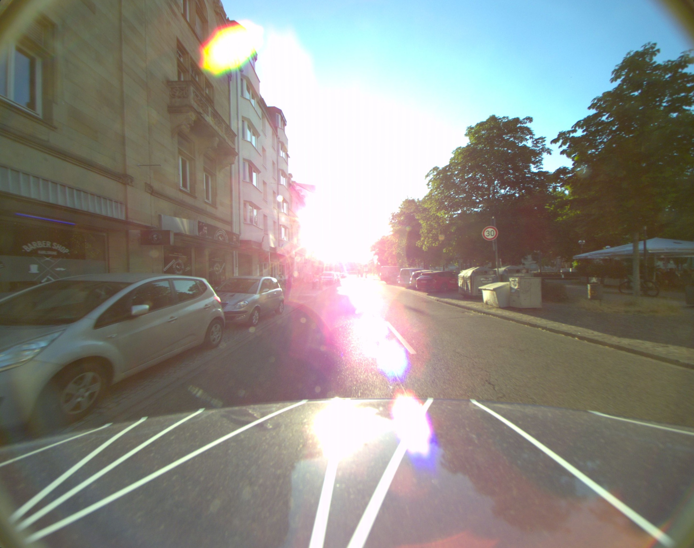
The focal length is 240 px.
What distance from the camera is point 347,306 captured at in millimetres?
12104

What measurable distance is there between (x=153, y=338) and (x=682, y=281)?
2440 centimetres

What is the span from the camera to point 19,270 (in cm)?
533

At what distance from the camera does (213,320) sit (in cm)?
521

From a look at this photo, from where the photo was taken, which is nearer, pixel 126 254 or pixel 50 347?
pixel 50 347

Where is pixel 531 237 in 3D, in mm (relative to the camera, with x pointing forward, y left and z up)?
(13279, -10003, 2149)

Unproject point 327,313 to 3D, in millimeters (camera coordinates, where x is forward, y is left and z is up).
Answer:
(10350, 893, -1560)

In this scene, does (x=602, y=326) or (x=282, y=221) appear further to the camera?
(x=282, y=221)

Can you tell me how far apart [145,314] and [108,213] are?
17.6 ft

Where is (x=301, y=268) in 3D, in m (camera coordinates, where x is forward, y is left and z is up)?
(33.68, 6.49, 1.14)

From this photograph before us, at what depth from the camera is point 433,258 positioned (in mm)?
30648

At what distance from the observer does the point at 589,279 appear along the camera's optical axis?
18.3 meters

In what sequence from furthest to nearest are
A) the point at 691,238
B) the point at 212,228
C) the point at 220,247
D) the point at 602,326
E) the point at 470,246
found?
the point at 691,238, the point at 470,246, the point at 220,247, the point at 212,228, the point at 602,326

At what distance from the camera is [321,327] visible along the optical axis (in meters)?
7.67

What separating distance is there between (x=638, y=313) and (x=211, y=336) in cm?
1144

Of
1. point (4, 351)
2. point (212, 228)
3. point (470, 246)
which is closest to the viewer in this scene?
point (4, 351)

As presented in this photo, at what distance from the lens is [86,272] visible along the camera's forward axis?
685cm

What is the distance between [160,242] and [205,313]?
4710 mm

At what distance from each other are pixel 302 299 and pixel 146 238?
31.4 feet

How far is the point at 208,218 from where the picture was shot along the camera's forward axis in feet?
40.4

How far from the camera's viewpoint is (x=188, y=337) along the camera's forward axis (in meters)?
4.44

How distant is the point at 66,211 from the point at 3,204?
2057mm

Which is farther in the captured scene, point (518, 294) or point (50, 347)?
point (518, 294)
